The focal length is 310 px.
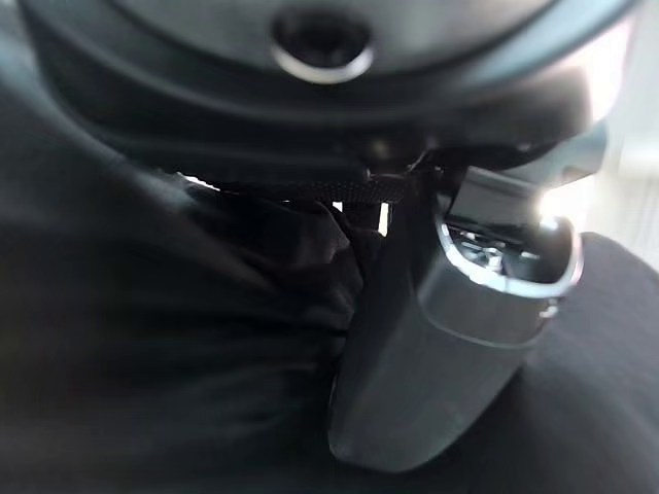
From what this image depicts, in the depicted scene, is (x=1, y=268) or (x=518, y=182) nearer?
(x=518, y=182)

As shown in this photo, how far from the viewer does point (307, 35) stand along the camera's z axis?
4.3 cm

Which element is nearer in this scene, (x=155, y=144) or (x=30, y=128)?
(x=155, y=144)

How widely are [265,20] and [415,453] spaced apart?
92mm

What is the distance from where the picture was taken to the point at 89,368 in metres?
0.09

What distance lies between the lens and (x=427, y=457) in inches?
3.07

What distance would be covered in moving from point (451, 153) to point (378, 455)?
7.2 cm

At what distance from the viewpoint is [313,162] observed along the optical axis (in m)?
0.06

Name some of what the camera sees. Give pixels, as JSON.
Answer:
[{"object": "black cloth", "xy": [134, 340]}]

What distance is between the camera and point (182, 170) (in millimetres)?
69

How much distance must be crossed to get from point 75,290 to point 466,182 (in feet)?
0.36

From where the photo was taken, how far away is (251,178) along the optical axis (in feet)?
0.23

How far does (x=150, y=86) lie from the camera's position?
0.05 meters

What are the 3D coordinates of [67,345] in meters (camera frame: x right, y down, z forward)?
(-0.077, 0.024, 0.086)

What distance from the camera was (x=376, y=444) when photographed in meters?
0.08

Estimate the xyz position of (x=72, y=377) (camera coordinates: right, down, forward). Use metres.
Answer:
(-0.073, 0.032, 0.084)

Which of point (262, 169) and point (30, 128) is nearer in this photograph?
point (262, 169)
